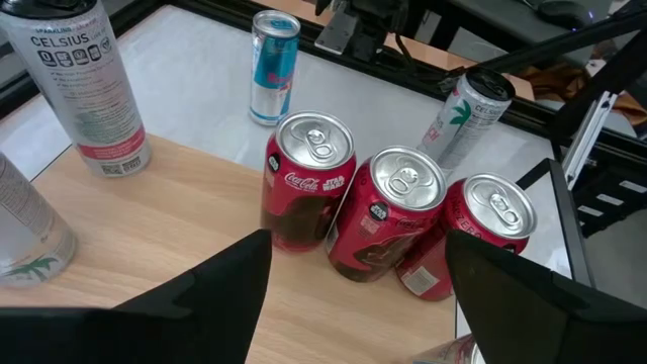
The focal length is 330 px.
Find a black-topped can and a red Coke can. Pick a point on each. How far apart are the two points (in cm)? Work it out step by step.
Black-topped can: pixel (479, 100), depth ≈ 32.8 cm
Red Coke can: pixel (310, 162), depth ≈ 21.1 cm
Difference in the image plane ≈ 17.9 cm
Depth difference = 32.8 - 21.1 = 11.7 cm
Straight-line distance = √(difference in the image plane² + depth difference²) = √(17.9² + 11.7²) = 21.4 cm
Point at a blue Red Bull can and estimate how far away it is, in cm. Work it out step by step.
Position in the image: (277, 26)
Edges: (252, 65), (293, 70)
Span in the image = √((293 - 252)² + (70 - 65)²) = 41 px
Real span ≈ 4.8 cm
Depth = focal length × real span / span in the image = 330 × 4.8 / 41 = 38.6 cm
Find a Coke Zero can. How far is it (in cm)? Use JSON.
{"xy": [488, 210], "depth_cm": 21.8}
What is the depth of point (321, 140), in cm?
22.3
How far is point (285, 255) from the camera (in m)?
0.30
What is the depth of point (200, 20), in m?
0.56
